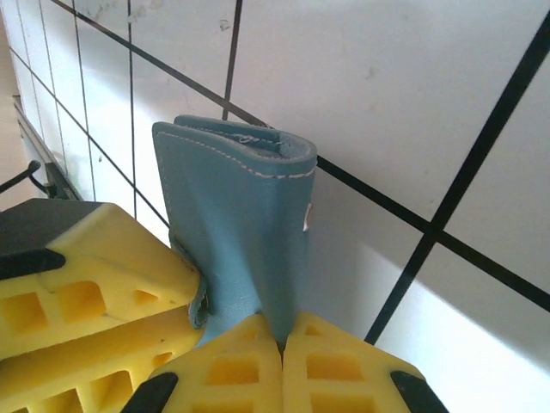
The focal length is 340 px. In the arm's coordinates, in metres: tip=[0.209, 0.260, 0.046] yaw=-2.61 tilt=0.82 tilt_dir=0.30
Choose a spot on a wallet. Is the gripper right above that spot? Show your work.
Wallet: pixel (241, 224)
Where the gripper would land: (361, 284)
Gap right in the image ≈ -0.003 m
Gap up in the image ≈ 0.034 m
Image right, in the arm's axes = (cos(yaw), sin(yaw)) = (cos(-2.61), sin(-2.61)) = (-0.862, -0.507)
Image up, in the arm's axes = (-sin(yaw), cos(yaw)) = (0.507, -0.862)
Move = gap right × image right + gap up × image up = -0.003 × (-0.862, -0.507) + 0.034 × (0.507, -0.862) = (0.020, -0.028) m
New position = tip + move = (0.209, 0.260) + (0.020, -0.028) = (0.229, 0.232) m
Distance to move = √(0.020² + (-0.028)²) = 0.034 m
Lined up (within 0.02 m)? 0.034 ≥ 0.02, so no
